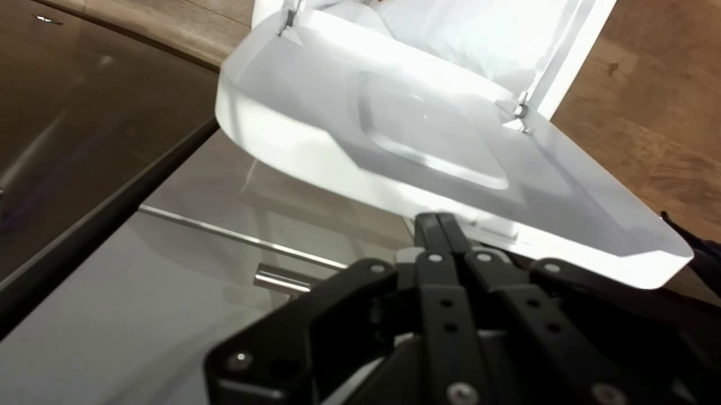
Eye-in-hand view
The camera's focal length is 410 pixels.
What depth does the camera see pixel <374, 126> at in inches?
About 10.2in.
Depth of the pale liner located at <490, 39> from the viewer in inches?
About 18.6in.
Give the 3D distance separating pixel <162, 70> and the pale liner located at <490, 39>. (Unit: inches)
About 20.0in.
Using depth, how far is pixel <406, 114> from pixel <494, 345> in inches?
About 9.3in.
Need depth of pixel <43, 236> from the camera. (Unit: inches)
About 8.6in.
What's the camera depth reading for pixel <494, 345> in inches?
About 3.7in.
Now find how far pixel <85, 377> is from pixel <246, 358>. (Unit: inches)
About 4.6in.
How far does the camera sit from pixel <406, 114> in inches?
About 12.1in.
